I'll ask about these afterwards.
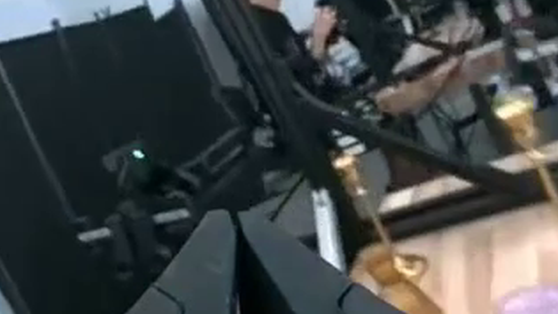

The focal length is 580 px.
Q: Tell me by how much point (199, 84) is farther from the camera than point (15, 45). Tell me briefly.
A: Roughly 4.4 feet.
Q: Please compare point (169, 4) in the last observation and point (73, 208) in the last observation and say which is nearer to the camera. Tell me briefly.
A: Point (73, 208) in the last observation is in front.
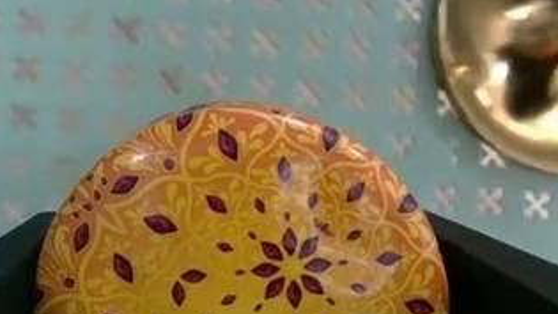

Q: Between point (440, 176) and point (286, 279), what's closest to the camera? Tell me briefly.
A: Point (286, 279) is closer.
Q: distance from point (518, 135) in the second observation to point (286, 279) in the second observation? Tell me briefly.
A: Straight line: 0.3 feet.
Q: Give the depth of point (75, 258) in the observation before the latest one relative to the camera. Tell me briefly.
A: Approximately 8.5 feet.
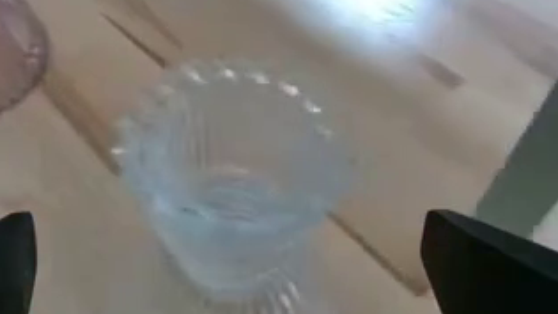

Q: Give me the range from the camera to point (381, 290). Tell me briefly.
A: I'd say 0.6 feet.
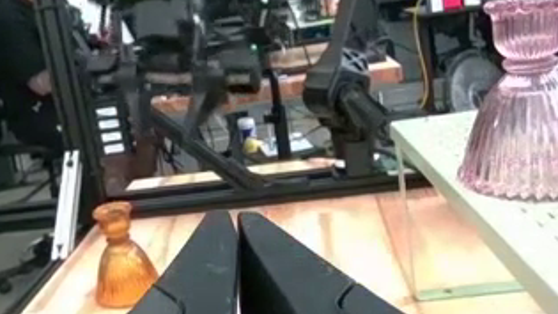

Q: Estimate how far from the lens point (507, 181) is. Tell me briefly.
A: Roughly 1.0 feet from the viewpoint.
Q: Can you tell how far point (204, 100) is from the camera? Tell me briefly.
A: Depth: 1.9 feet.
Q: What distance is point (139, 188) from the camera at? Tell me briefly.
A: It's roughly 2.7 feet from the lens.
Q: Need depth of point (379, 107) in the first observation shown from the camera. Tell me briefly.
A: I'd say 5.5 feet.
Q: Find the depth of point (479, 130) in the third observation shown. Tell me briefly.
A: Roughly 0.7 feet.
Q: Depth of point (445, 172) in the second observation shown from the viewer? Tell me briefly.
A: Approximately 0.5 feet.
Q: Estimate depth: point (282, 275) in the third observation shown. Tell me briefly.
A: That's 0.6 feet.
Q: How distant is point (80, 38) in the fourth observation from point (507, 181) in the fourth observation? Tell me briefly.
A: It's about 1.9 feet.
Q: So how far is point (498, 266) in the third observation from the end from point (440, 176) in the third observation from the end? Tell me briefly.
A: Roughly 0.2 feet.
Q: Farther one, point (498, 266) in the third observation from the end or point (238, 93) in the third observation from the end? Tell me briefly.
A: I think point (238, 93) in the third observation from the end.
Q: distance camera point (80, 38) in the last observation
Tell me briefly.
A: 2.4 feet.
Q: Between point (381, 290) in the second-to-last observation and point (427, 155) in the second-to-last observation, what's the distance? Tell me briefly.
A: I'd say 0.2 feet.
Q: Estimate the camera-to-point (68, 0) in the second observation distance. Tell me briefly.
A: I'd say 0.4 feet.
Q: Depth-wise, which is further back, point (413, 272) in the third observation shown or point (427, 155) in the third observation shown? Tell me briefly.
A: Probably point (427, 155) in the third observation shown.
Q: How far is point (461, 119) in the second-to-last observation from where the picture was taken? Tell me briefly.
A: Around 0.7 feet.
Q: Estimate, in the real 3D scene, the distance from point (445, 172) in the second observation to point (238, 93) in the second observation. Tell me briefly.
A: Roughly 0.2 feet in a straight line.
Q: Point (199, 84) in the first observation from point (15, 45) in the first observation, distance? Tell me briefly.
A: I'd say 5.1 feet.
